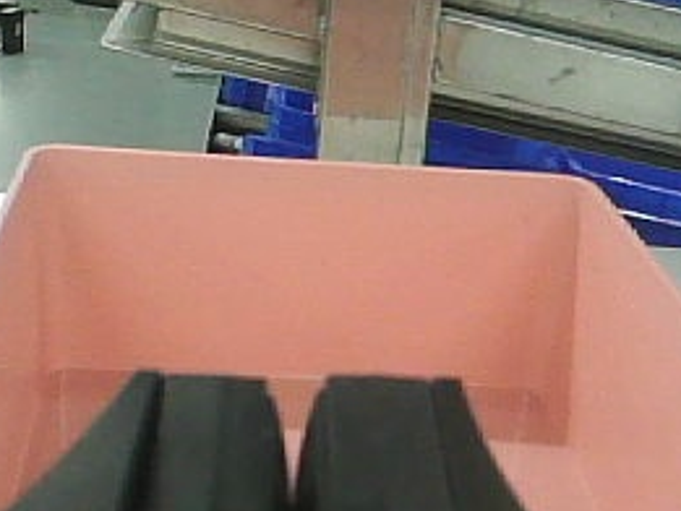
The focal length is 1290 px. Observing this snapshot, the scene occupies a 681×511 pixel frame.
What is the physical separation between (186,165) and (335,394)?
41.5 cm

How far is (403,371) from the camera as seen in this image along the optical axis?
0.580m

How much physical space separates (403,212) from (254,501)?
43.5cm

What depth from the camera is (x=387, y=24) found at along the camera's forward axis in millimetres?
696

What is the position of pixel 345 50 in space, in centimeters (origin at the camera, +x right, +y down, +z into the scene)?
(0.3, -11.2, 69.8)

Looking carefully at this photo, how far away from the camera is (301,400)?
1.937ft

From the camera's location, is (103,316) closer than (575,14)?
Yes

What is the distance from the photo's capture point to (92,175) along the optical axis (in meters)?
0.512

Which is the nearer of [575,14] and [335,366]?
[335,366]

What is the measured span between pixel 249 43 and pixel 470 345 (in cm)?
27.5

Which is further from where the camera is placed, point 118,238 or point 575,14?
point 575,14

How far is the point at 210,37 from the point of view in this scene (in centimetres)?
75.2

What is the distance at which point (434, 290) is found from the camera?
0.545 meters

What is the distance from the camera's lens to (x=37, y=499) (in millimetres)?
92

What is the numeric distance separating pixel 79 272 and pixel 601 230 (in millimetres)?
211

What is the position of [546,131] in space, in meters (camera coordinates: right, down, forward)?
(0.128, -0.078, 0.809)

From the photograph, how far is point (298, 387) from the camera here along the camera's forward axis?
577 mm

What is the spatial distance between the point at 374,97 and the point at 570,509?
0.920ft

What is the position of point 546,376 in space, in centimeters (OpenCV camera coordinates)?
(8.7, 5.1, 55.4)

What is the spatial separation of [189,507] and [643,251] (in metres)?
0.401

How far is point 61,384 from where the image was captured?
1.758ft
